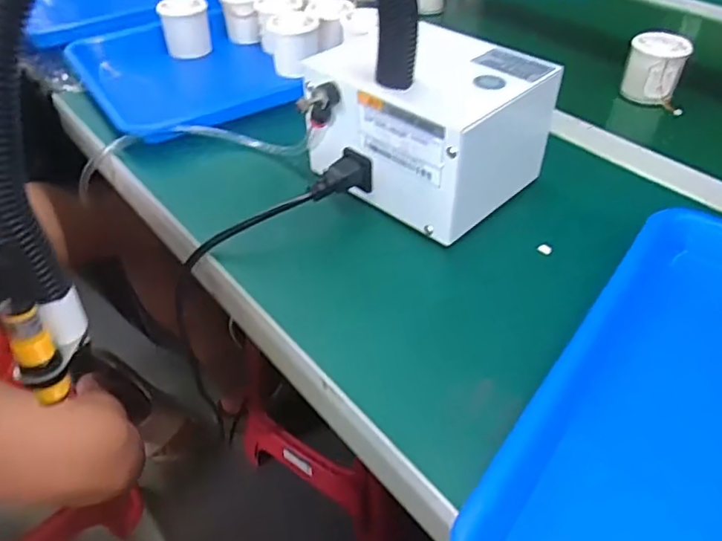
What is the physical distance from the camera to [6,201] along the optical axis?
27.8cm

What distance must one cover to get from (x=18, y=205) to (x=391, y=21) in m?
0.253

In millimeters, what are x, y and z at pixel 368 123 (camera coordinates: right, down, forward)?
(5, -111, 437)

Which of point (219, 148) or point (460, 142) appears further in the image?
point (219, 148)

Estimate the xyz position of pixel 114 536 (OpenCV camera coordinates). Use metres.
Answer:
(-0.428, 0.461, 1.001)

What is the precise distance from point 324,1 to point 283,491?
87.4cm

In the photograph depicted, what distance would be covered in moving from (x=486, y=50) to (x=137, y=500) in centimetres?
97.7

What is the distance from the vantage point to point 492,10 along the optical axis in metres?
1.111

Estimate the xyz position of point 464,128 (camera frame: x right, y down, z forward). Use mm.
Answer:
(68, -92, 377)

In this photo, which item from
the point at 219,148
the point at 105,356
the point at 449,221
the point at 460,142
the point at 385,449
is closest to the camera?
the point at 385,449

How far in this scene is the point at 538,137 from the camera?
46.6cm

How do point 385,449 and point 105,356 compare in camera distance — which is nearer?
point 385,449

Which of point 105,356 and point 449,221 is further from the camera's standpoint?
point 105,356

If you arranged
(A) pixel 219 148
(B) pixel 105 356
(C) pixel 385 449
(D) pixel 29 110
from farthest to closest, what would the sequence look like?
(B) pixel 105 356 → (D) pixel 29 110 → (A) pixel 219 148 → (C) pixel 385 449

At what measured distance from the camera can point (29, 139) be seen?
91.1cm

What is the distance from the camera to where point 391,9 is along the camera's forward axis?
1.251 ft

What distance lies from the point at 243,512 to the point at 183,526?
0.111 meters

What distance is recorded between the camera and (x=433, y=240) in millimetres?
457

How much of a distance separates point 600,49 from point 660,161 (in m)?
0.540

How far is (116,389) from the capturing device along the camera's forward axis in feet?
3.584

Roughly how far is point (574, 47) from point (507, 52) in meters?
0.664

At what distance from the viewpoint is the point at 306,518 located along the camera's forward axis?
3.611 ft

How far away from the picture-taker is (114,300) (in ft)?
3.502
